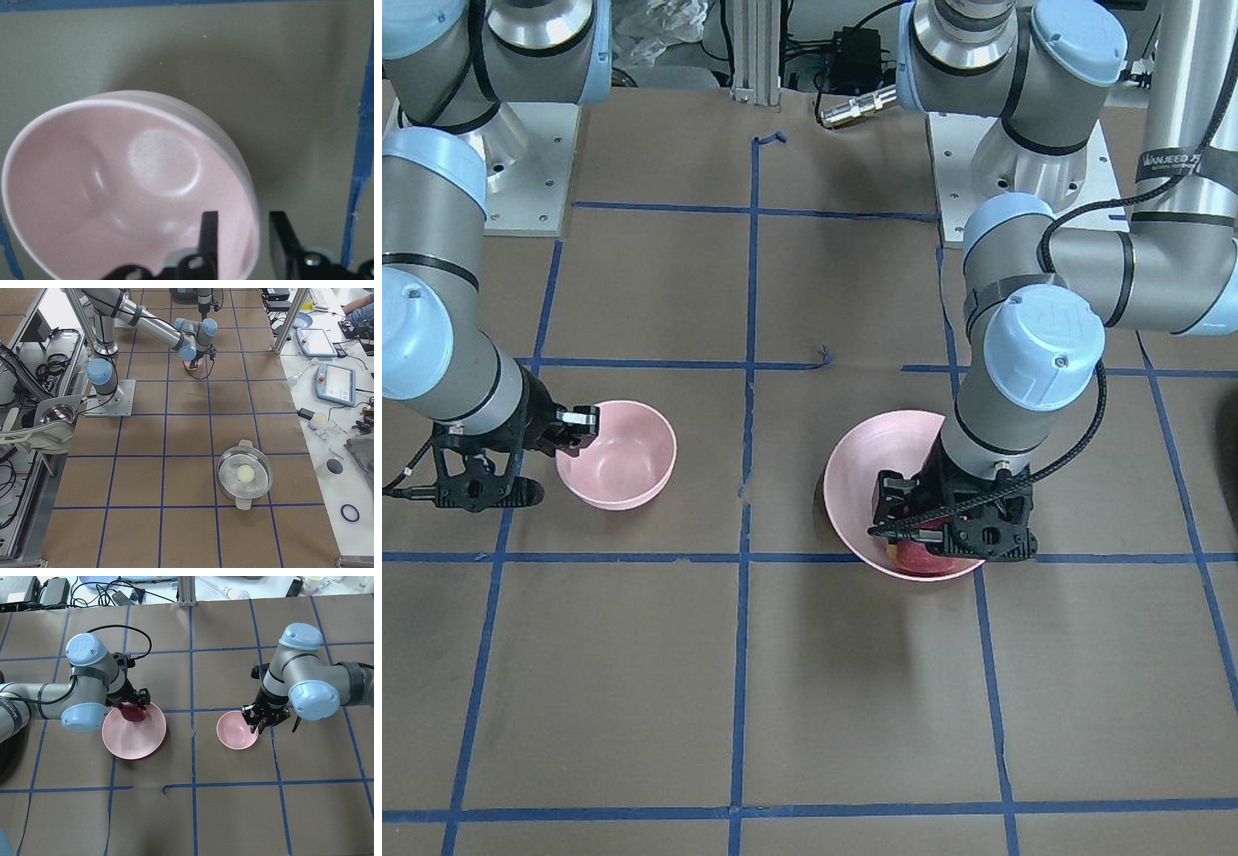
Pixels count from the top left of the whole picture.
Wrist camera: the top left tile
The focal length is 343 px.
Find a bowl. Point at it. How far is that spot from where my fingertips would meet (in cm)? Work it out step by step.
Where the fingertips would meet: at (243, 233), depth: about 16.0 cm
Bowl: at (113, 190), depth: about 20.3 cm
Forward = object depth - fingertip depth = 20.3 - 16.0 = 4.3 cm
Right of the fingertips: about -7.4 cm
Down from the fingertips: about -1.0 cm
Total distance = sqrt(forward^2 + right^2 + down^2) = sqrt(4.3^2 + (-7.4)^2 + (-1.0)^2) = 8.6 cm
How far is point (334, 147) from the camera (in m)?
0.186
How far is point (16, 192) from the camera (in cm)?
16.0
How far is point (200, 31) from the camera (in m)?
0.171
